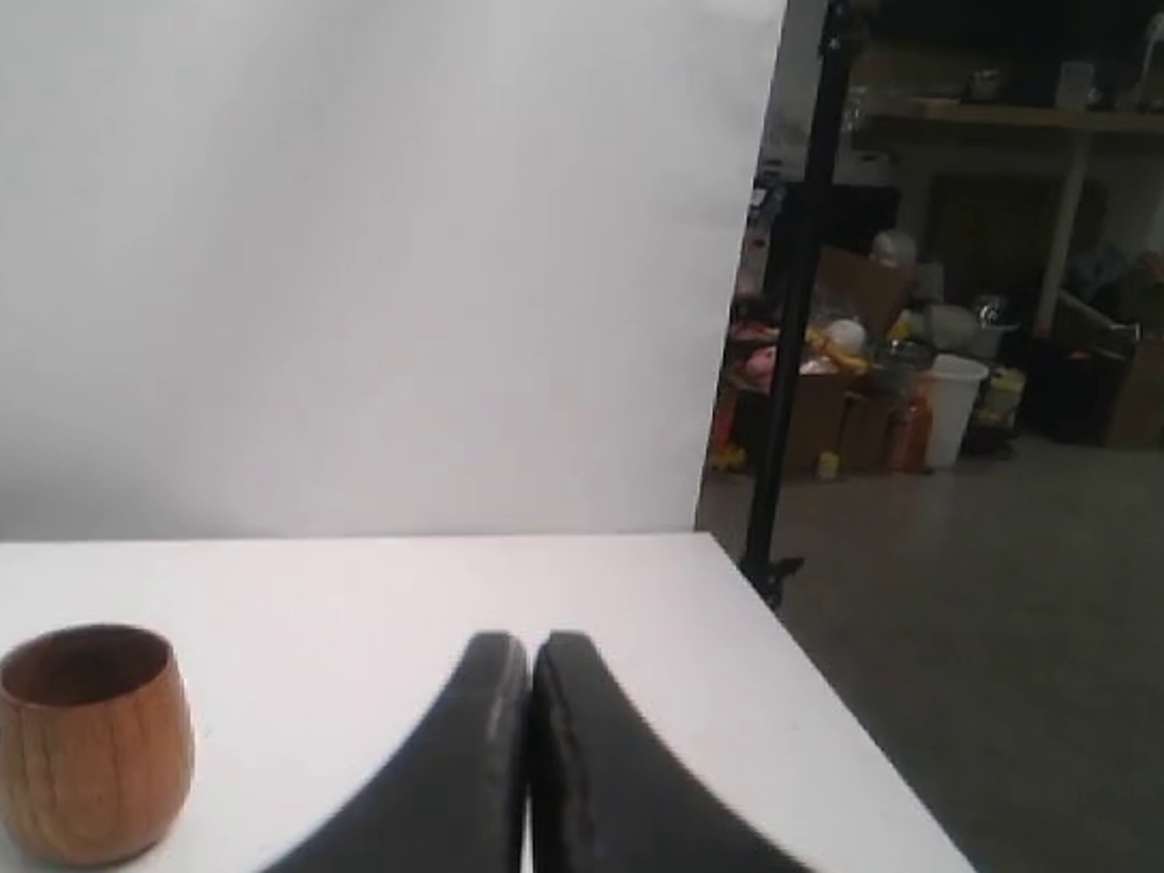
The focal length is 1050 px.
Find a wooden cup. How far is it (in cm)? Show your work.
Position in the image: (90, 730)
Edges: (90, 625), (90, 865)
Size in pixels = 865 − 625 = 240 px
True size ≈ 9.5 cm
Distance = focal length × true size ÷ size in pixels = 1050 × 9.5 ÷ 240 = 41.6 cm
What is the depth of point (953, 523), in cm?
296.5
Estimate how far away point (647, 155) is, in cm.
70.0
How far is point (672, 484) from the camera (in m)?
0.778
